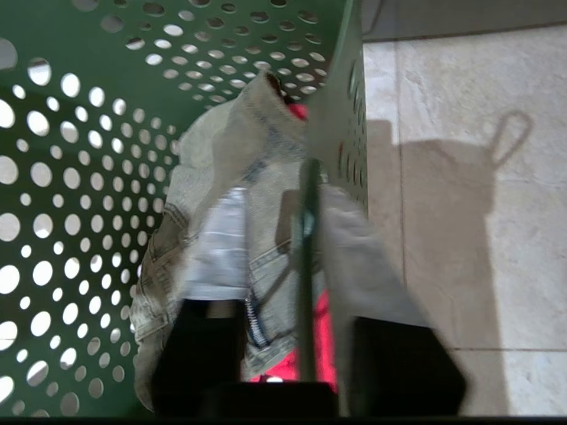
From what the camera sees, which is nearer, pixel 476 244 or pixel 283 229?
pixel 283 229

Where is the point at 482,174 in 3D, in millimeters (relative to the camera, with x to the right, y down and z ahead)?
(258, -50, 519)

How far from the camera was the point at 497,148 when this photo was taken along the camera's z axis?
0.520m

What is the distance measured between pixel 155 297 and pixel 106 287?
1.87 inches

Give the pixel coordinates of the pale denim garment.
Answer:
(224,153)

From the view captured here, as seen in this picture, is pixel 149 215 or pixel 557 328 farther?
pixel 557 328

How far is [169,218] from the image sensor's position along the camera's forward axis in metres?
0.364

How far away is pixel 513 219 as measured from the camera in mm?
514

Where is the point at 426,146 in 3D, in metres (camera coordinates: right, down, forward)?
(0.189, -0.089, 0.525)

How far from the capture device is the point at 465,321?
50.7cm

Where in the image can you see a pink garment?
(323, 343)

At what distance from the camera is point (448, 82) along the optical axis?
527 millimetres

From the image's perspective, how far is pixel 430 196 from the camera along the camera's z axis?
521mm

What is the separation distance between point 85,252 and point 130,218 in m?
0.061

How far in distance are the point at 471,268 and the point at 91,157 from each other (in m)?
0.467

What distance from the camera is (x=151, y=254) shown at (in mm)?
347

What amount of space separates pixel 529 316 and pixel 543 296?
31 millimetres

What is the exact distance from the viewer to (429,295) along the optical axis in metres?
0.512

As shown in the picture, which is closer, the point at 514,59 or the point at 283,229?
the point at 283,229
